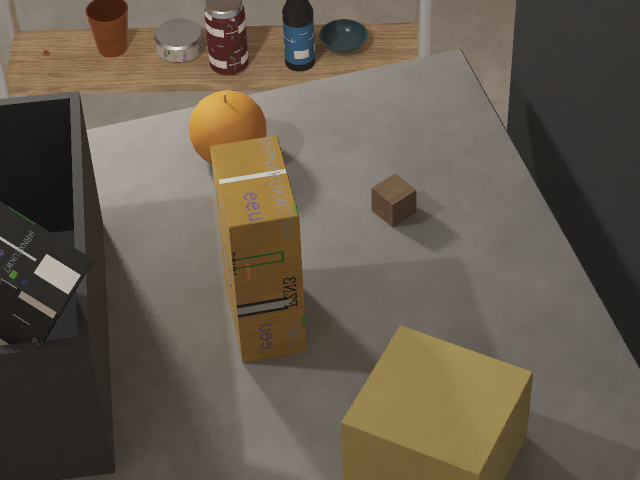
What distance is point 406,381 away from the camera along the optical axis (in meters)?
1.33

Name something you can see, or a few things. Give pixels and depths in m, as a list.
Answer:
- box (436, 414): 1.309 m

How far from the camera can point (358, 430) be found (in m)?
1.30

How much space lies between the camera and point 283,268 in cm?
138.7

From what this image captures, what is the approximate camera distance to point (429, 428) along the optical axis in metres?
1.30

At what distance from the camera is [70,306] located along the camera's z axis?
59.61 inches

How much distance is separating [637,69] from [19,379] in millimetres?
613

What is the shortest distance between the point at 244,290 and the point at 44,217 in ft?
0.88

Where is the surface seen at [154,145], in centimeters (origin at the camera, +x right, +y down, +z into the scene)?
(-16.9, -9.6, 166.7)

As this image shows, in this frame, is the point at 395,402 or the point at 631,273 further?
the point at 631,273

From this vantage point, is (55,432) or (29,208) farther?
(29,208)

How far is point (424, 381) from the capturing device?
4.373ft

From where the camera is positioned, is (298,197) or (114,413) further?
(298,197)

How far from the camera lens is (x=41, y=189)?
1.54 meters

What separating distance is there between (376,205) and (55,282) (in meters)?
0.44

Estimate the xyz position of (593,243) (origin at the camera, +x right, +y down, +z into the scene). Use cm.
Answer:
(28.2, 0.4, 168.7)

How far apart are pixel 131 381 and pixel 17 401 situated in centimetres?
16.9

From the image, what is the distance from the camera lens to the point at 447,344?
1.36 meters
